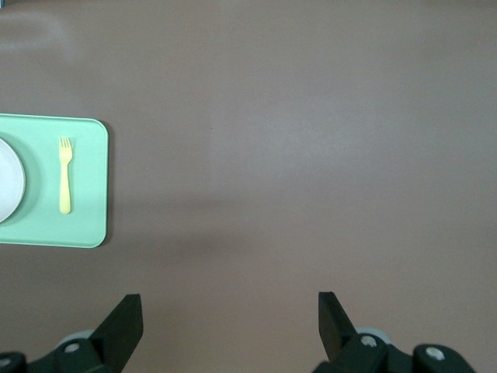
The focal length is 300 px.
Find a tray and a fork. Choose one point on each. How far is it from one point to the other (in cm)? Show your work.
Tray: pixel (86, 195), depth ≈ 62.0 cm
Fork: pixel (66, 174), depth ≈ 61.6 cm
Offset across the image ≈ 5.9 cm
Depth offset = 62.0 − 61.6 = 0.4 cm
Total distance = √(offset across the image² + depth offset²) = √(5.9² + 0.4²) = 5.9 cm
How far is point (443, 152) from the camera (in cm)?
61.3
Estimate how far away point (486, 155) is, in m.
0.613
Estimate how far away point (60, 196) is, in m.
0.618
